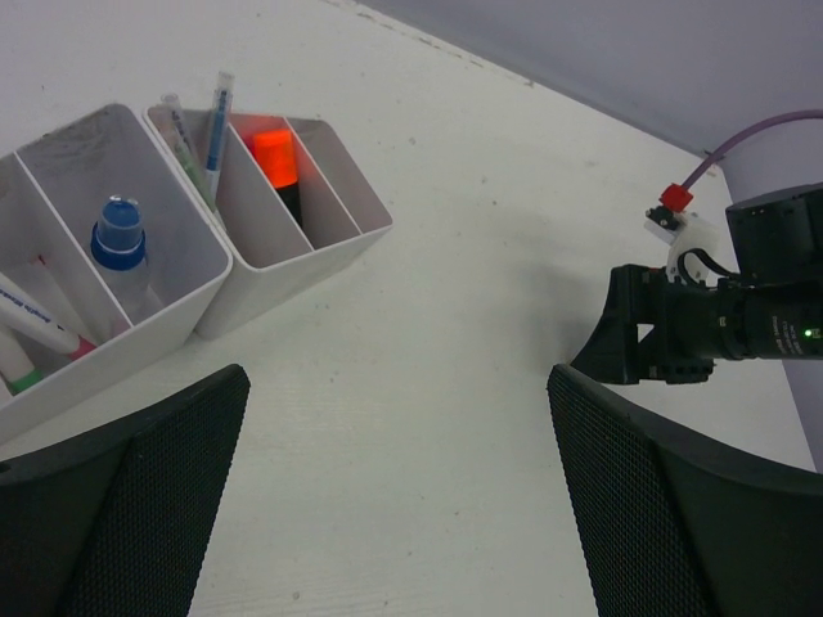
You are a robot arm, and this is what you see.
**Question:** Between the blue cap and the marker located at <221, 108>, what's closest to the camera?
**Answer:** blue cap

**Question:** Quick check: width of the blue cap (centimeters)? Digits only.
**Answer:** 2.2

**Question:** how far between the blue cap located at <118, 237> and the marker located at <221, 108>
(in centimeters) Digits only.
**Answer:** 9.3

